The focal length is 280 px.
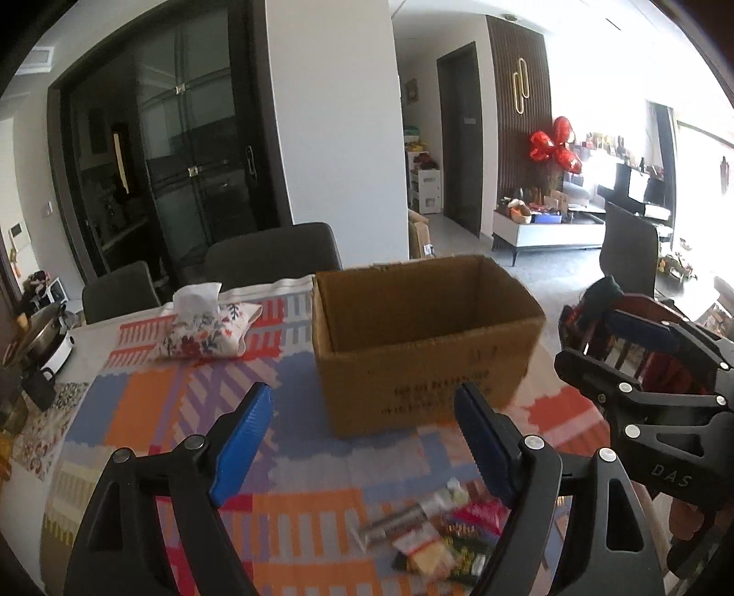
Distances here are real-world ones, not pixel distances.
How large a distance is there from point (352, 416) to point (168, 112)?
1686 millimetres

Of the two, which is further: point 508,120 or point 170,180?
point 508,120

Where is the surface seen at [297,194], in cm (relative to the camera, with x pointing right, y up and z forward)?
(-32.3, 57.5, 126.9)

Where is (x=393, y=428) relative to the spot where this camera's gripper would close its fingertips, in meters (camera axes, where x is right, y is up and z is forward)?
(0.036, -0.104, 0.185)

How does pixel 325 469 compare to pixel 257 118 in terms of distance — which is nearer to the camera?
pixel 325 469

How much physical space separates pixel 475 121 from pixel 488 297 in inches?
111.46

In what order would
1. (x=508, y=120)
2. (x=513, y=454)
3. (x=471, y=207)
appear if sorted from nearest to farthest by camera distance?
(x=513, y=454) < (x=508, y=120) < (x=471, y=207)

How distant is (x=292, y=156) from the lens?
115.9 cm

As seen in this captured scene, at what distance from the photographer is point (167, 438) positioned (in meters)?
0.32

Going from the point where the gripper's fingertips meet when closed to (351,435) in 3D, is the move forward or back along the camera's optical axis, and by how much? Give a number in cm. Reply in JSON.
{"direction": "forward", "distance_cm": 18.2}

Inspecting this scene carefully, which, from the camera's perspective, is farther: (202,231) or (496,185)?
(496,185)

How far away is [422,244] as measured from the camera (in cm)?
156.2

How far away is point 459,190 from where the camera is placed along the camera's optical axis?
2981mm

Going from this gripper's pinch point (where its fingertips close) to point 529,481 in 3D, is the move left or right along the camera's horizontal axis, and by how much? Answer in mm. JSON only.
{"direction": "right", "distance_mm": 44}

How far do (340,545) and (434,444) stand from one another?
161 mm

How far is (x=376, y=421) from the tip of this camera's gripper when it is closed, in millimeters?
190

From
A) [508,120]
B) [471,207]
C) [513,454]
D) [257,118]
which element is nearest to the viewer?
[513,454]

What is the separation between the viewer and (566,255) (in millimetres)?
2276

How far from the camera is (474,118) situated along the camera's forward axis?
2.21m

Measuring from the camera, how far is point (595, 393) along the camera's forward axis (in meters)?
0.10

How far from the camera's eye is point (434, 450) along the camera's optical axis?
0.969 ft

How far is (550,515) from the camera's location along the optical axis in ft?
0.14

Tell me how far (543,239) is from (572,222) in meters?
0.47

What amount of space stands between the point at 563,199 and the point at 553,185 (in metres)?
0.17

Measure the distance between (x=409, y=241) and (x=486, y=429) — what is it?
1.59m

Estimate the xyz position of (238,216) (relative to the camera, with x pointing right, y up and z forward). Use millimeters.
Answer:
(-682, 523, 1375)

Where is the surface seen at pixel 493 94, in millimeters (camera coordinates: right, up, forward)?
(1109, 1860, 1681)
